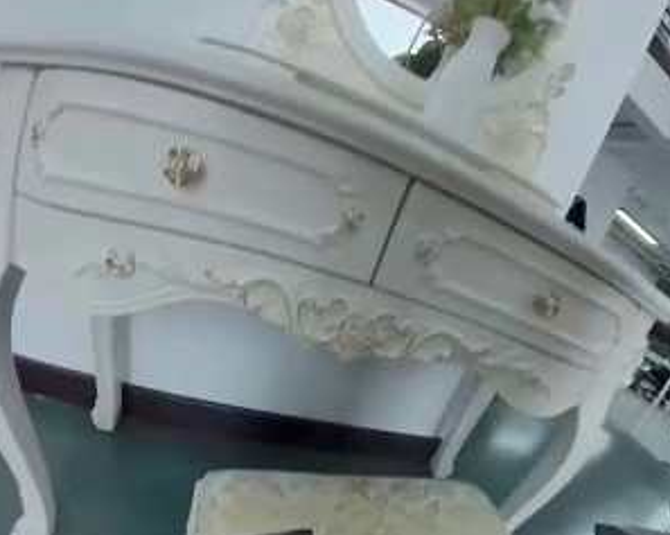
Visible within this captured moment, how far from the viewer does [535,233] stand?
1.127 feet

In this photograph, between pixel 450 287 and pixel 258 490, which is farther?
pixel 450 287

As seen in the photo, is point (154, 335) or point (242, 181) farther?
point (154, 335)

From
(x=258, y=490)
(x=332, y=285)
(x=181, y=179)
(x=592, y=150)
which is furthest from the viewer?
(x=592, y=150)

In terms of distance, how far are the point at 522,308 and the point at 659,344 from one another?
6.06 meters

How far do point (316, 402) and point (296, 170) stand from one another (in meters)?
0.70

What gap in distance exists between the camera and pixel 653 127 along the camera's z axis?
2.20 metres

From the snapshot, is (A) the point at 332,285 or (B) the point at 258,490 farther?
(A) the point at 332,285

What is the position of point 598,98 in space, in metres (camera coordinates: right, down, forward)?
(0.609, -0.482, 0.693)

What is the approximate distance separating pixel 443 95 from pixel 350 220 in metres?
0.41

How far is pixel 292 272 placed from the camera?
36.6 cm

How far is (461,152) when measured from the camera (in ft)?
2.01

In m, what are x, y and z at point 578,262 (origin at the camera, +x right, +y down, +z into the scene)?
(0.285, -0.021, 0.346)

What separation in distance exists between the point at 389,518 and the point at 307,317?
227 mm

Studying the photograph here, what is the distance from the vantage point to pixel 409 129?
61.8cm

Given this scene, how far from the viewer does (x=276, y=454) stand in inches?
33.66

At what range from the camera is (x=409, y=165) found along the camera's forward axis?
13.23 inches

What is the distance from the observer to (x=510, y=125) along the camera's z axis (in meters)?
0.69

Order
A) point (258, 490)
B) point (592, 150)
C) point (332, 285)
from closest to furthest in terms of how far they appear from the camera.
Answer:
point (258, 490), point (332, 285), point (592, 150)

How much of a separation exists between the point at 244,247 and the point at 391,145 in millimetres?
167

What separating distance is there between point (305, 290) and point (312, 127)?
0.15 meters

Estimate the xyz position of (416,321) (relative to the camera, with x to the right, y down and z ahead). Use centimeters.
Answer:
(9.1, 6.0, 38.3)

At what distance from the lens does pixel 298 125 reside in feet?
1.07
